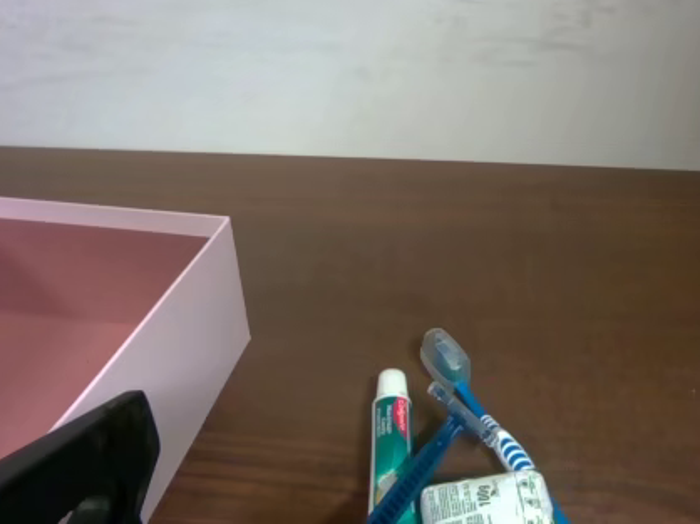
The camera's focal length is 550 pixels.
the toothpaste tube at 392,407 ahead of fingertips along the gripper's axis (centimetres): 14.4
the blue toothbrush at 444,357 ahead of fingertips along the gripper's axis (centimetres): 18.7
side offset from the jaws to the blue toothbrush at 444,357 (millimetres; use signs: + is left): -16
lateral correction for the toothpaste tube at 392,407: left
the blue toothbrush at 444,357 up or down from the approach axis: down
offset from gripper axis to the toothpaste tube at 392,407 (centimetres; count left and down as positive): (1.3, 13.4)
